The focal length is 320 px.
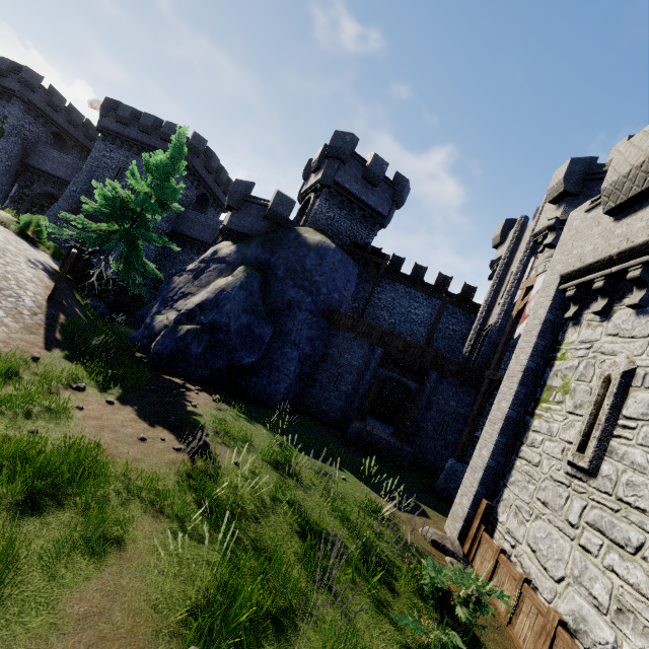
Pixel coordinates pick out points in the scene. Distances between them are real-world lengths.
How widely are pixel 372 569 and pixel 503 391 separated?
633 cm

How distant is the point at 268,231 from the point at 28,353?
1420 centimetres

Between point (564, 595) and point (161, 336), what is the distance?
50.8ft

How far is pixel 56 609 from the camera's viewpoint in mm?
3410

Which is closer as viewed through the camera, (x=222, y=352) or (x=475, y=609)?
(x=475, y=609)

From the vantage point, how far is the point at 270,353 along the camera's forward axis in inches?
632

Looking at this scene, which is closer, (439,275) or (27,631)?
(27,631)

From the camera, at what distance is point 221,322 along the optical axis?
49.5ft

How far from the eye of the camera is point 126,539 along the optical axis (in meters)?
4.65

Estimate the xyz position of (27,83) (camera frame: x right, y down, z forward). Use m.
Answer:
(-30.59, -24.84, 33.47)

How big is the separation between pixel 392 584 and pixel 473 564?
352 cm

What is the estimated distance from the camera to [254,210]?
21312 millimetres

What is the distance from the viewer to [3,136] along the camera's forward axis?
33844mm

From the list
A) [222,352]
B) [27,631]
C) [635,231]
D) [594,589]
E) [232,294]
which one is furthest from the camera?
[232,294]

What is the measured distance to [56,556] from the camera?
12.5 ft

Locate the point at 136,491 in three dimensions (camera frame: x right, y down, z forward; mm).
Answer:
(-3329, 2952, 5742)

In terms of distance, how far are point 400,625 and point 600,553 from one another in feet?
11.8

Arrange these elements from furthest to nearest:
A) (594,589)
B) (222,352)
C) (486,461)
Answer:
(222,352)
(486,461)
(594,589)

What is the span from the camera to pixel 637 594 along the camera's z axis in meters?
4.72

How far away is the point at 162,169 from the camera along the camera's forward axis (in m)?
17.7

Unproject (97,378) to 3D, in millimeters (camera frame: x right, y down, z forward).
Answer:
(-6619, 1584, 9477)

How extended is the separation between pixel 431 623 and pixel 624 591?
9.59 feet

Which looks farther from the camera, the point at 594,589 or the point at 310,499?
the point at 310,499
